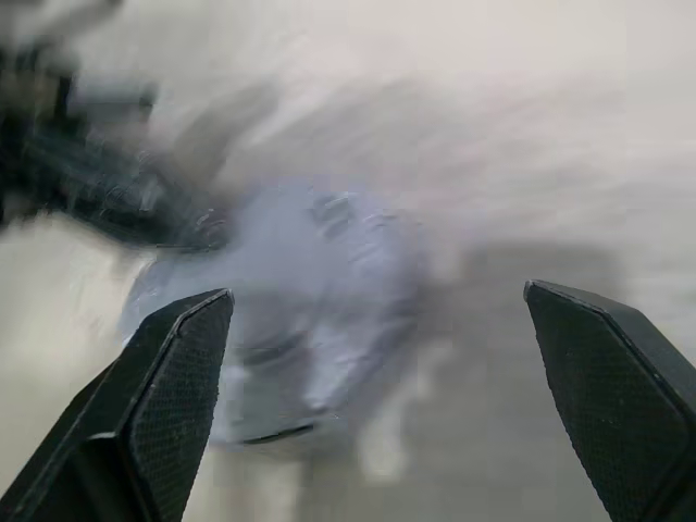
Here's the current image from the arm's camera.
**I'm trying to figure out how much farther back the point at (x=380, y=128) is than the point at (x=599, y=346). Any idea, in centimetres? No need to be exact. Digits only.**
13

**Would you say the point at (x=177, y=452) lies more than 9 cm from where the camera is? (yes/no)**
no

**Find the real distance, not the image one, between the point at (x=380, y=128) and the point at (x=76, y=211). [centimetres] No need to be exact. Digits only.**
13

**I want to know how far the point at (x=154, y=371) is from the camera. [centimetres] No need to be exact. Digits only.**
7

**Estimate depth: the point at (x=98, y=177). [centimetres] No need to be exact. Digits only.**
13

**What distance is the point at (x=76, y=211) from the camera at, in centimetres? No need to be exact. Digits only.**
13

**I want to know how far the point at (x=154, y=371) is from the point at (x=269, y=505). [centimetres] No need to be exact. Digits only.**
7

